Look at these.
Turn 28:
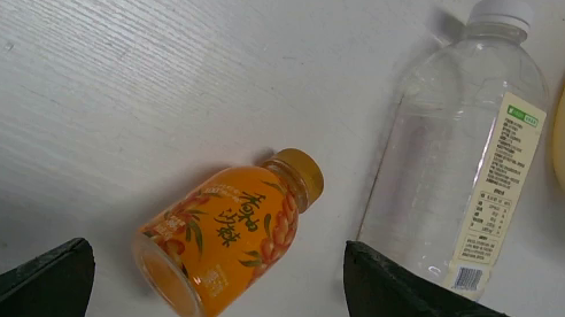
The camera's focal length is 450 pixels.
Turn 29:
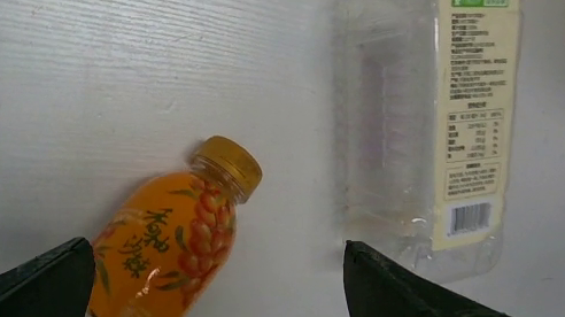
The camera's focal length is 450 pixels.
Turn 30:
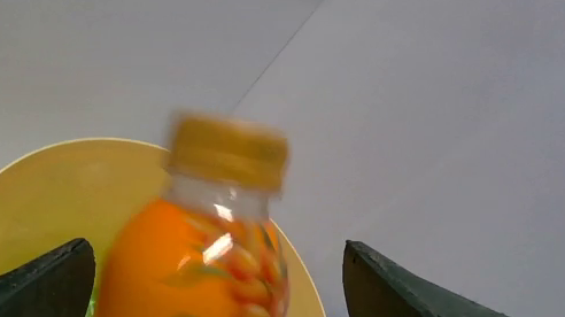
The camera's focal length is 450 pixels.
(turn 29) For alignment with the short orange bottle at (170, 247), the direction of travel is left.
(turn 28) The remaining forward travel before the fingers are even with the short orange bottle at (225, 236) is 49 mm.
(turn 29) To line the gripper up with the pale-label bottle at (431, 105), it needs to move 106 mm right.
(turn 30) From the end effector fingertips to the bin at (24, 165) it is 150 mm.
